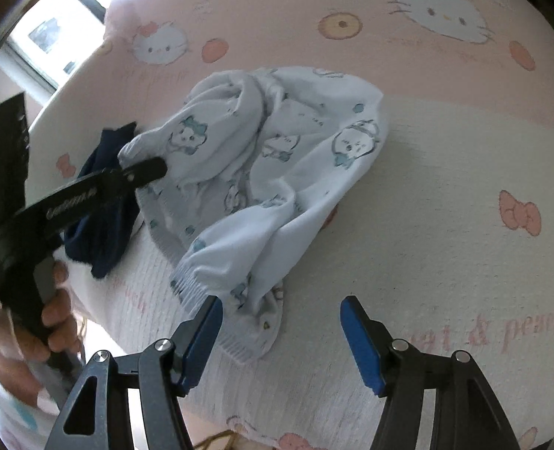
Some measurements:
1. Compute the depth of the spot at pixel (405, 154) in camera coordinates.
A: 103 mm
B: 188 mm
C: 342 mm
B
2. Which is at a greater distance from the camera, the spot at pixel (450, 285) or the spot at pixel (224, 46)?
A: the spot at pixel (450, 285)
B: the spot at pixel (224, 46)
B
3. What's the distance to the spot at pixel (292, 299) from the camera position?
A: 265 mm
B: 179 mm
B
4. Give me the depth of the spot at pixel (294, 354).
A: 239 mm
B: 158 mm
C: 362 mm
B
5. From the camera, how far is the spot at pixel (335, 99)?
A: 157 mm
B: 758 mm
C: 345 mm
A
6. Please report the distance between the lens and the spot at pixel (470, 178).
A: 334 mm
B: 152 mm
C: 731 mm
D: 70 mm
B
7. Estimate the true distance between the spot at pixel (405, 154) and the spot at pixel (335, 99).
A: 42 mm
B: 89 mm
B
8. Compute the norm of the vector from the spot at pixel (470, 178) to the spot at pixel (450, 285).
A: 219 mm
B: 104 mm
B
